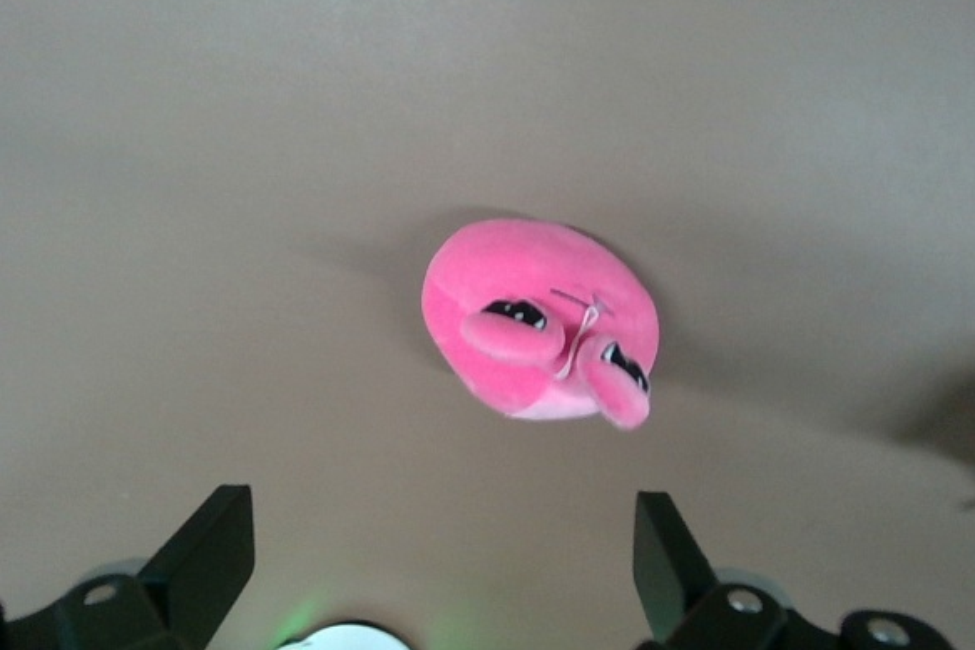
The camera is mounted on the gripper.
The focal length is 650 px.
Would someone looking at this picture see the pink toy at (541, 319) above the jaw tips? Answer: yes
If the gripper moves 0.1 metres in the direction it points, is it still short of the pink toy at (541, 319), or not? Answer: yes
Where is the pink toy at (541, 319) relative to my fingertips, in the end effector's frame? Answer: 0.043 metres to the right / 0.022 metres up / 0.229 metres forward
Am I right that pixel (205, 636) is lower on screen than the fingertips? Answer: yes
